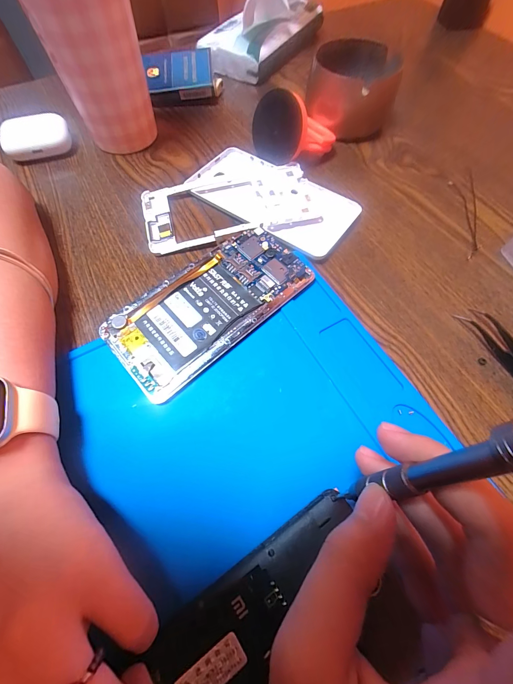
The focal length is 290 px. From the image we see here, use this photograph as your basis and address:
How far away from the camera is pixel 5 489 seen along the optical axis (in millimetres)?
119

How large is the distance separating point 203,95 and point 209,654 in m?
0.45

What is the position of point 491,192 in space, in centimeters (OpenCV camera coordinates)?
(21.6, -13.8, 26.7)

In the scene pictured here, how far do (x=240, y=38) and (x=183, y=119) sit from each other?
0.13m

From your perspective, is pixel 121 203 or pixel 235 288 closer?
pixel 235 288

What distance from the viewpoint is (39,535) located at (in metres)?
0.11

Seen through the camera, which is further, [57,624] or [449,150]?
[449,150]

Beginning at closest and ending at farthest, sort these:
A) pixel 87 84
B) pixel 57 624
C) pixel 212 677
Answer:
1. pixel 57 624
2. pixel 212 677
3. pixel 87 84

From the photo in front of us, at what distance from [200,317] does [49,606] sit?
0.15 m

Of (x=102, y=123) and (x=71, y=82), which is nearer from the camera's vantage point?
(x=71, y=82)

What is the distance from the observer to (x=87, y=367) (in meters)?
0.19

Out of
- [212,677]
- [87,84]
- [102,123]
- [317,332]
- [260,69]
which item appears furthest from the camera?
[260,69]

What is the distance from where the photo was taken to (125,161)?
0.28 m

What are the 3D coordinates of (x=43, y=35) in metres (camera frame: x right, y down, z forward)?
(-0.154, -0.223, 0.210)

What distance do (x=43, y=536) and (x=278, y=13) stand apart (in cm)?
53.1

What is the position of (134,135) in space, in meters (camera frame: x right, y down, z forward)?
(-0.115, -0.195, 0.274)

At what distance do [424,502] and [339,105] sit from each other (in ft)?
1.11

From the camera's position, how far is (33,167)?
27.5cm

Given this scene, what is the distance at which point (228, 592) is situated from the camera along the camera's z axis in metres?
0.13

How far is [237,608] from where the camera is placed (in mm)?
132

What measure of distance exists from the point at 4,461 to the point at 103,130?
0.28 m

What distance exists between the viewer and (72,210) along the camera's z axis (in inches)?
9.86

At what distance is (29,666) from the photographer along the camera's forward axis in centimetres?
8.5
